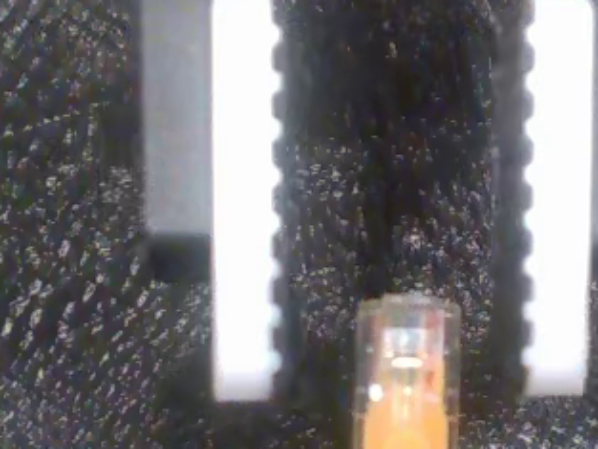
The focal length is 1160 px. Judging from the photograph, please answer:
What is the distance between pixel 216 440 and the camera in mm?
430

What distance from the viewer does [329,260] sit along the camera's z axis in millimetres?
448

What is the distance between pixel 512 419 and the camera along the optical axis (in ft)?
1.394

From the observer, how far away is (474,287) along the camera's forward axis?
0.441 metres

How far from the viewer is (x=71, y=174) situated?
1.523 ft

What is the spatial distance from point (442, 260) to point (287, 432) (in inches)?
3.48

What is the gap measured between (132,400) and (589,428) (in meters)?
0.170

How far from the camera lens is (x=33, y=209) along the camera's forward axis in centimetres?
46.1

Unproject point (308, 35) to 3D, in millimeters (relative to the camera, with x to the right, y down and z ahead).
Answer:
(4, -75, 474)

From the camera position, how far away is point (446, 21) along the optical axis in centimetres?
47.2

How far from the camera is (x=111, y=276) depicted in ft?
1.482

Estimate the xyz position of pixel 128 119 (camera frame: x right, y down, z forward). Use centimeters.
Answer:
(-6.6, -4.1, 46.9)

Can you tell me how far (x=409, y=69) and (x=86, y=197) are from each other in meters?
0.136

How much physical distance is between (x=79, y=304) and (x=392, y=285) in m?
0.118

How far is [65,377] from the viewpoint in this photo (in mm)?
442

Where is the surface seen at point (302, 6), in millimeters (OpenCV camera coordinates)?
(2, -87, 477)

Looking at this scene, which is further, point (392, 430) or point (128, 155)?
point (128, 155)

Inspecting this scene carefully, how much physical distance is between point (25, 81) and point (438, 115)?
0.530ft

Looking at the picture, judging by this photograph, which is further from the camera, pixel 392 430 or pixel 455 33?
pixel 455 33

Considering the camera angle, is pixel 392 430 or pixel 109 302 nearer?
pixel 392 430

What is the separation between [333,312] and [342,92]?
8.9cm
